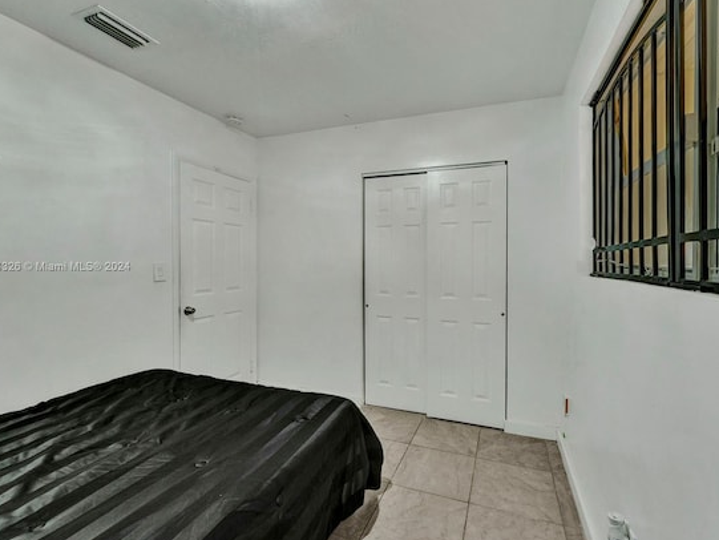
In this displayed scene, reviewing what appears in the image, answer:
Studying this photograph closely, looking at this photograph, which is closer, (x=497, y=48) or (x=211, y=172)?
(x=497, y=48)

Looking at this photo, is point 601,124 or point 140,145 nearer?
point 601,124

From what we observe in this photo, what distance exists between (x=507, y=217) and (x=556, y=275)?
0.57m

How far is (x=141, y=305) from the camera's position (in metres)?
2.55

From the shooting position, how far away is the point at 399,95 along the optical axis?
253 centimetres

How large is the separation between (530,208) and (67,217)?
307cm

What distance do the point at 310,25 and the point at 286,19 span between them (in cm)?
12

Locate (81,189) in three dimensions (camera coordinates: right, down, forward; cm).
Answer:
(-169, -49, 223)

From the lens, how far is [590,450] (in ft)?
5.11

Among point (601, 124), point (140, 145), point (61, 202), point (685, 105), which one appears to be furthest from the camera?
point (140, 145)

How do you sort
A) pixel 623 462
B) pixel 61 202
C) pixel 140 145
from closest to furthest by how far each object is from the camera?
pixel 623 462
pixel 61 202
pixel 140 145

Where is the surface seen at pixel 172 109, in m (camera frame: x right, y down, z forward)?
(-1.43, -1.23, 2.74)

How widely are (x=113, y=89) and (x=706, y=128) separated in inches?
120

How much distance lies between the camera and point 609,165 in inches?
61.4

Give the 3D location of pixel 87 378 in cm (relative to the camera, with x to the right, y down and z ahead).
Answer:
(-165, 66, 224)

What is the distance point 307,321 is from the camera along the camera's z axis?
11.0 feet

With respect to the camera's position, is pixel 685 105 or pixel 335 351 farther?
pixel 335 351

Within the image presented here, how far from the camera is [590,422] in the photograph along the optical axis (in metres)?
1.59

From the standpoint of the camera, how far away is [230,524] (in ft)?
3.37

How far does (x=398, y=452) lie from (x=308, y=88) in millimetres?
2670

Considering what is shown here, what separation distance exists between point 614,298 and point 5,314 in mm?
2911

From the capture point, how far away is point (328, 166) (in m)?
3.25

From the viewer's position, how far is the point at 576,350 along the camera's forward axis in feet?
6.56
